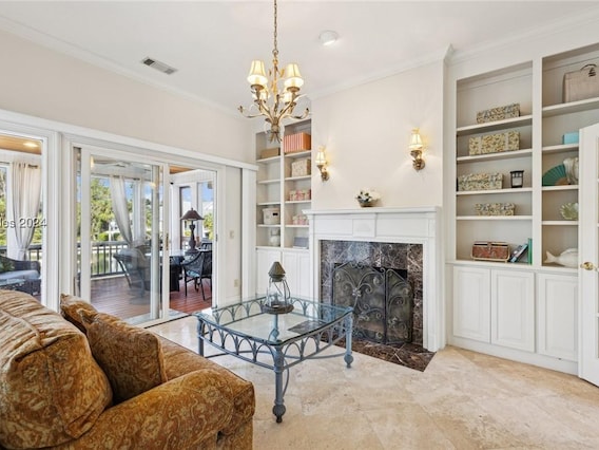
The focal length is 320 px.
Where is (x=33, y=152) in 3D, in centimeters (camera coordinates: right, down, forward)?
(-243, -66, 290)

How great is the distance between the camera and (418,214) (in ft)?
10.4

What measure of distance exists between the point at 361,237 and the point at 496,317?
1485 mm

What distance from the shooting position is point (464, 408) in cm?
213

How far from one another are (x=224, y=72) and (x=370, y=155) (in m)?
1.90

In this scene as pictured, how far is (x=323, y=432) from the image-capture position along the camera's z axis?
1.90 meters

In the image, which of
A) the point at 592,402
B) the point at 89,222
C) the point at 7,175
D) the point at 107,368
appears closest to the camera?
the point at 107,368

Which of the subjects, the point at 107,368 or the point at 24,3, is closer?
the point at 107,368

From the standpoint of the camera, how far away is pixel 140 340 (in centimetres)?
120

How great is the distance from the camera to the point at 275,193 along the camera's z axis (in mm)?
5077

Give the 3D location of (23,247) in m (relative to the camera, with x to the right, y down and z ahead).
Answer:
(-2.46, 0.20, 2.84)

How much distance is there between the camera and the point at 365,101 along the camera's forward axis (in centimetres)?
365

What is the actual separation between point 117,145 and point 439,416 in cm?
383

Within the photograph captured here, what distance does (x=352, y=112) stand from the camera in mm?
3752

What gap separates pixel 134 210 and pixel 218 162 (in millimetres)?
1270

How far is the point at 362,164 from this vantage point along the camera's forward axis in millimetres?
3677

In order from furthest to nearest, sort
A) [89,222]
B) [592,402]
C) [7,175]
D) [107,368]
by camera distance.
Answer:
[89,222] > [7,175] > [592,402] > [107,368]

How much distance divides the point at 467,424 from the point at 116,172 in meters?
3.92

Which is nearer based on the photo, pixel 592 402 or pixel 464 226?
pixel 592 402

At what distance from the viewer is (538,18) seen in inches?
103

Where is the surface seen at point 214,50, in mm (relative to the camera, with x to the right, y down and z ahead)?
(-832, -1713, 3106)

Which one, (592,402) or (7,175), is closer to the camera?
(592,402)

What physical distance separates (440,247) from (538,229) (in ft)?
2.66
